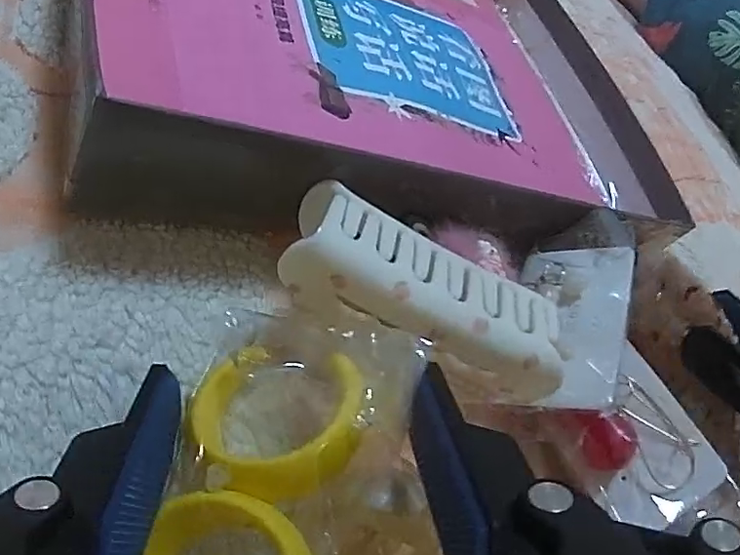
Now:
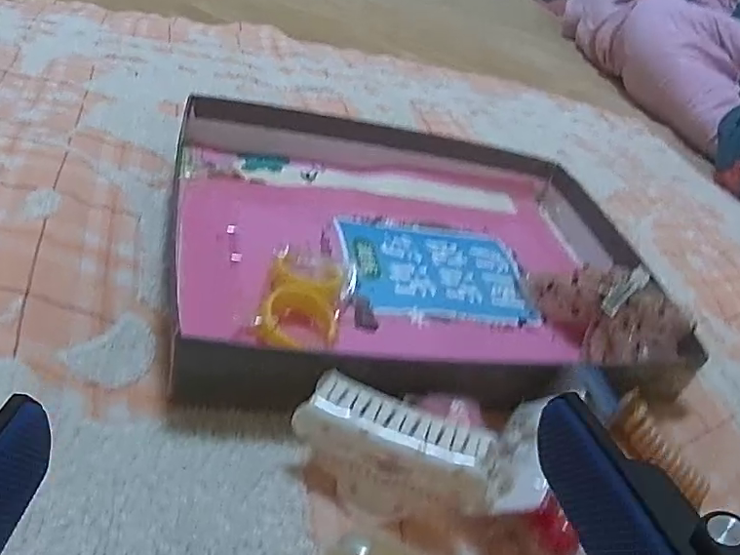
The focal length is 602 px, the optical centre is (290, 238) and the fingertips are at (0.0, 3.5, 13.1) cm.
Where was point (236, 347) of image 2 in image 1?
[177, 119]
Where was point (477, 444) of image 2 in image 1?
[550, 317]
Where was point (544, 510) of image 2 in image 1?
[603, 413]
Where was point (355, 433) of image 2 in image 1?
[388, 292]
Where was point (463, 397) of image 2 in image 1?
[487, 235]
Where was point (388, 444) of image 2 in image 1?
[436, 313]
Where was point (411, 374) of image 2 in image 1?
[410, 188]
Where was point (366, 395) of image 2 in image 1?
[391, 229]
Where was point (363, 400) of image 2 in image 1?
[389, 237]
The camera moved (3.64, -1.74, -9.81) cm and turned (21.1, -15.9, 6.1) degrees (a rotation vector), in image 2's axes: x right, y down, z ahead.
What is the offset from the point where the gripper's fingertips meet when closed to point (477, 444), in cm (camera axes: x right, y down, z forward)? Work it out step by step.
Same point in image 1: (550, 317)
Lens distortion: large, but it mostly cancels out here
With the camera's turn undone = (550, 317) rotated by (-21.1, 15.9, -6.1) degrees = (865, 560)
Shift in x = 865 − 477 = 388 px
Pixels from centre = 865 − 290 = 575 px
Depth = (focal length × move right − pixels from centre × move ahead) ÷ shift = (602 × 3.64 − 575 × (-9.81)) ÷ 388 = (2191.28 − (-5640.75)) ÷ 388 = 7832.03 ÷ 388 = 20.2 cm
Right of the camera ≈ 6.8 cm
Down from the camera ≈ 7.5 cm
Offset = (right, down, depth) − fingertips = (6.8, 7.5, 20.2) − (0.0, 3.5, 13.1) = (6.8, 4.0, 7.1) cm
Would closing now pinch that exact spot? no
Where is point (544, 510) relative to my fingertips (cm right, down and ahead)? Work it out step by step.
Same point in image 1: (603, 413)
Lens distortion: large, but it mostly cancels out here
With the camera's turn undone = (603, 413) rotated by (-21.1, 15.9, -6.1) degrees = (1020, 722)
Shift in x = 1020 − 544 = 476 px
Pixels from centre = 1020 − 290 = 730 px
Depth = (focal length × move right − pixels from centre × move ahead) ÷ shift = (602 × 3.64 − 730 × (-9.81)) ÷ 476 = (2191.28 − (-7161.3)) ÷ 476 = 9352.58 ÷ 476 = 19.6 cm
Right of the camera ≈ 9.6 cm
Down from the camera ≈ 10.3 cm
Offset = (right, down, depth) − fingertips = (9.6, 10.3, 19.6) − (0.0, 3.5, 13.1) = (9.6, 6.8, 6.5) cm
Would closing now pinch that exact spot? no
